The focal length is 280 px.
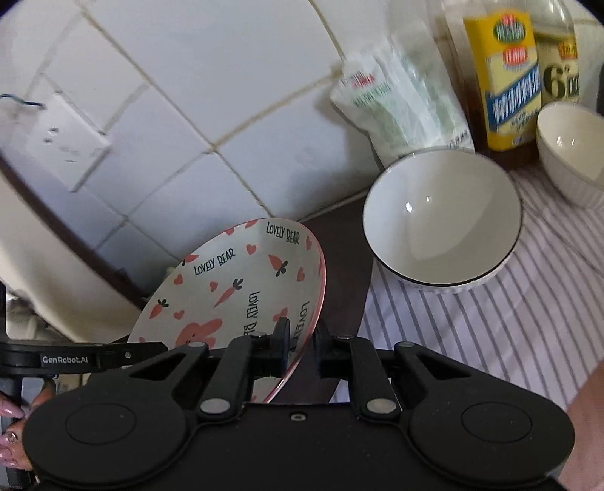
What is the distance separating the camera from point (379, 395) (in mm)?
60

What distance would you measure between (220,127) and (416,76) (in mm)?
189

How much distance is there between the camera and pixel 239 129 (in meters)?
0.246

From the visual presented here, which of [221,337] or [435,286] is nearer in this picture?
[435,286]

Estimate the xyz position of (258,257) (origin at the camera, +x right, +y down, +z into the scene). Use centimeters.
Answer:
(-3.0, -0.2, 21.6)

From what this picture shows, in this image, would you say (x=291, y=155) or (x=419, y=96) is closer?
(x=419, y=96)

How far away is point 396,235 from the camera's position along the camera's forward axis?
0.682 feet

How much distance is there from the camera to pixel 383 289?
230 mm

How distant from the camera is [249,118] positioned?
0.238m

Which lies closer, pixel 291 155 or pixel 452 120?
pixel 452 120

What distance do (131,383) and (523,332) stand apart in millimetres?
227

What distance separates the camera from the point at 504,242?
0.144m

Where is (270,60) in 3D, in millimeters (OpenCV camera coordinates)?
(-23, -171, 197)

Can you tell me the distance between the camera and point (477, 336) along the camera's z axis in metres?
0.169

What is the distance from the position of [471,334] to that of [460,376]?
134 mm

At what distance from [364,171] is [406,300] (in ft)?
0.502

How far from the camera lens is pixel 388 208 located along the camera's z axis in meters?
0.210
